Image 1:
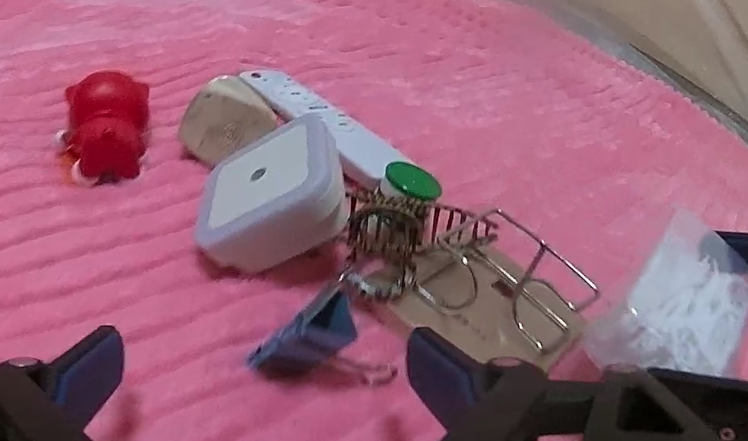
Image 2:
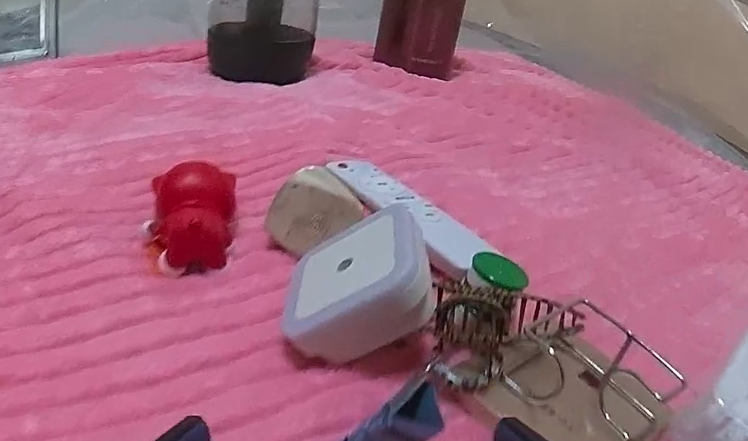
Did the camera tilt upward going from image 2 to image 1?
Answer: no
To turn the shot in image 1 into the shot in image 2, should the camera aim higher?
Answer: yes
